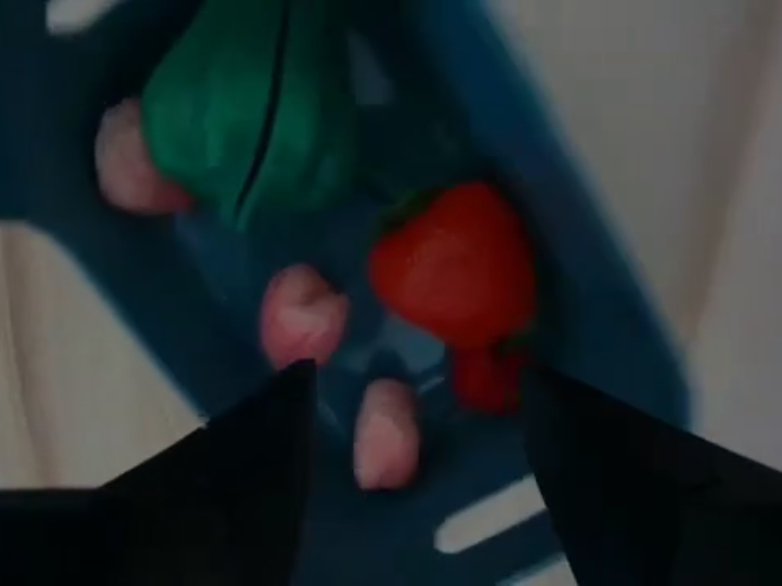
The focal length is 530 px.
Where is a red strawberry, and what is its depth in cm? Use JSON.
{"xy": [456, 262], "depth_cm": 12.7}
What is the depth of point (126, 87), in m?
0.132
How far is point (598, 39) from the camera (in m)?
0.140
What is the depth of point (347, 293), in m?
0.158
